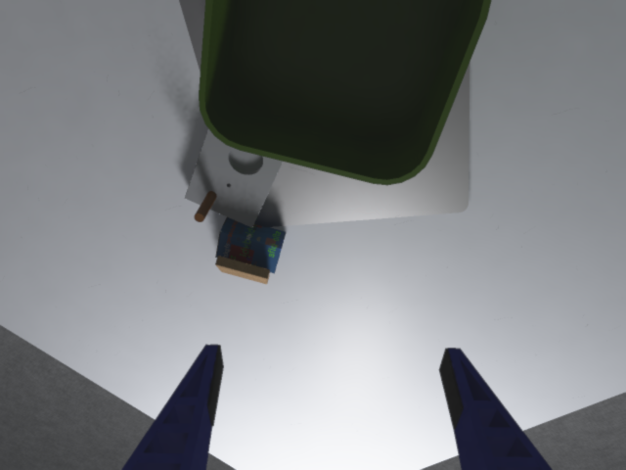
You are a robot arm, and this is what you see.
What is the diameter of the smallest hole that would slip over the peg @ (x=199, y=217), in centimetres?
Around 1 cm.

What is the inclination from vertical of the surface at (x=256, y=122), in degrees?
Around 0°.

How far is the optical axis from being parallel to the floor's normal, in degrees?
Around 36°.

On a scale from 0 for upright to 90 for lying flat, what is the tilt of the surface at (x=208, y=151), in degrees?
Around 90°.

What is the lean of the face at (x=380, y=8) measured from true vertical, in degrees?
Around 90°.

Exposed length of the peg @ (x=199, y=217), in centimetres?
Around 5 cm.

